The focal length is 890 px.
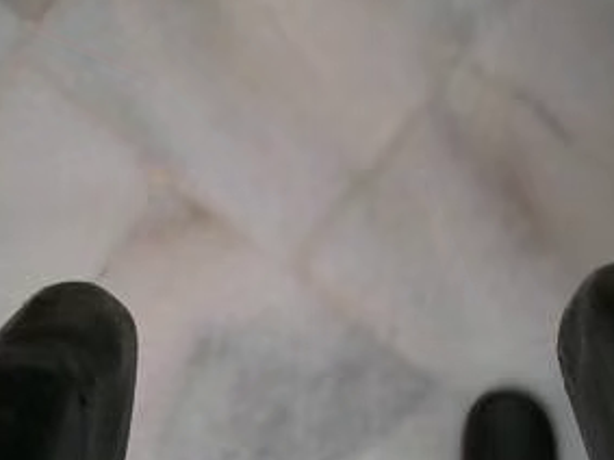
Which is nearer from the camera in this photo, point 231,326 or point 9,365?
point 9,365

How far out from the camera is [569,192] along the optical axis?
2.106 feet

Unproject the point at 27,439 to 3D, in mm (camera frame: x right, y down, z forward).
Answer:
(-21, 16, 66)

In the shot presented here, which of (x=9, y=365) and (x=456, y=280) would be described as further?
(x=456, y=280)

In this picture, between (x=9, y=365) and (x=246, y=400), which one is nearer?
(x=9, y=365)

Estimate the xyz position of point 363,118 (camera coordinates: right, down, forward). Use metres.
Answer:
(0.041, -0.081, 0.654)

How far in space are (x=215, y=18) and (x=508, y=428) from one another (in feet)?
1.21

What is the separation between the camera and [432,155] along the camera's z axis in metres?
0.65

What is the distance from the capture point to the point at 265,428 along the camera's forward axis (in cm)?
63.8

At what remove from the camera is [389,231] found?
0.65 meters

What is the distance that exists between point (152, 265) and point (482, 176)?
25.2 centimetres

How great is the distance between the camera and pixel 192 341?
64.7cm

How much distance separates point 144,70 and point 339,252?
0.20 metres

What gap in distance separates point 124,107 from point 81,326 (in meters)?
0.60

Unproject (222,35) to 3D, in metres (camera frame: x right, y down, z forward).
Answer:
(-0.064, -0.144, 0.665)

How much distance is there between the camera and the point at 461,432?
63.1 centimetres

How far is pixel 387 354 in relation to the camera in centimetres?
63.8

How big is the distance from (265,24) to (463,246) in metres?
0.22

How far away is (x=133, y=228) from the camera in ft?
2.15

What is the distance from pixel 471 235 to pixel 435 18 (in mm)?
163

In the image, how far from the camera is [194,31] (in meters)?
0.67
